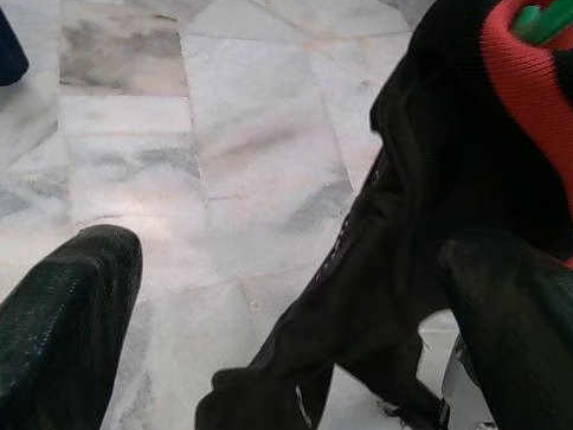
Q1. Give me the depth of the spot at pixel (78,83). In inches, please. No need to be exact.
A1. ~44 inches.

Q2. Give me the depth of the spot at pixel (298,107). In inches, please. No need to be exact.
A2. ~46 inches.

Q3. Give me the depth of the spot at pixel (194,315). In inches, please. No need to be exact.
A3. ~35 inches.

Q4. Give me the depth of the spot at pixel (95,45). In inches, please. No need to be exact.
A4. ~47 inches.

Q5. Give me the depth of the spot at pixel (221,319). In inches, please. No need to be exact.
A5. ~35 inches.

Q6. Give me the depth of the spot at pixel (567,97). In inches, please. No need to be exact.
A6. ~4 inches.

